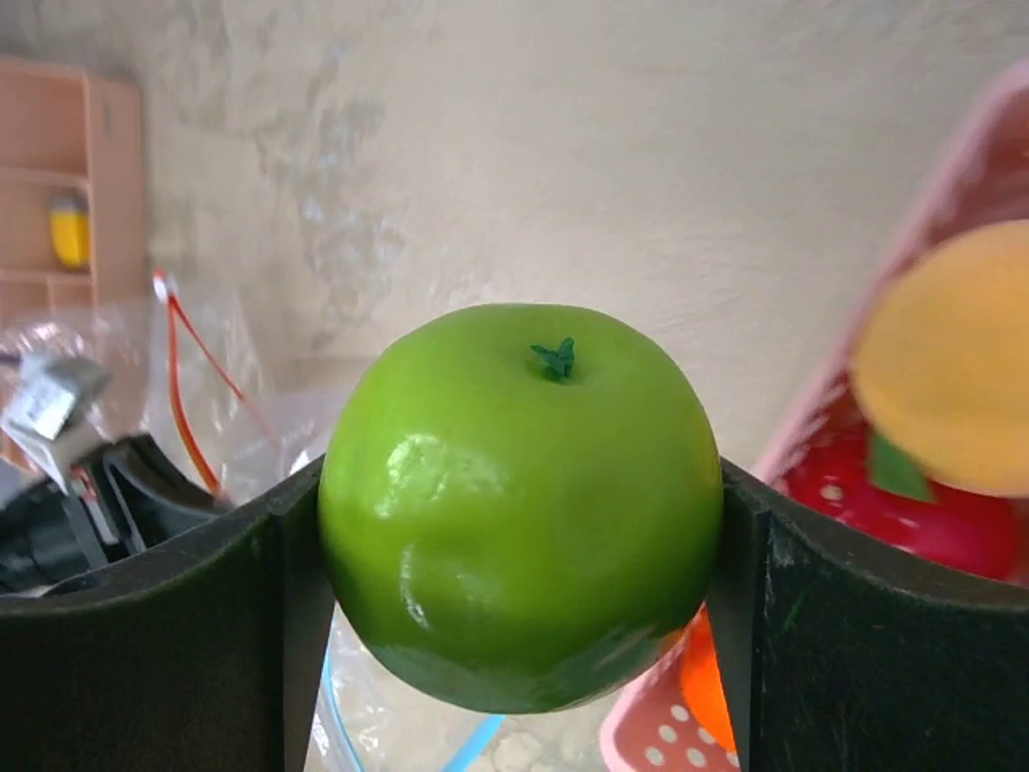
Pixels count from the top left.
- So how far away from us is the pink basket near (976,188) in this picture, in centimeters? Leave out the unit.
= 20.1
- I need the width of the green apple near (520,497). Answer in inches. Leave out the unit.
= 2.7
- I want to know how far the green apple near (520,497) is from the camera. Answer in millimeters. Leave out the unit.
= 91
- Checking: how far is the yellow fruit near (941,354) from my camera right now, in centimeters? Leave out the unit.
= 17.0
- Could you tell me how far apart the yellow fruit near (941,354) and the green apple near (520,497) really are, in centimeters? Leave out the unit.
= 14.1
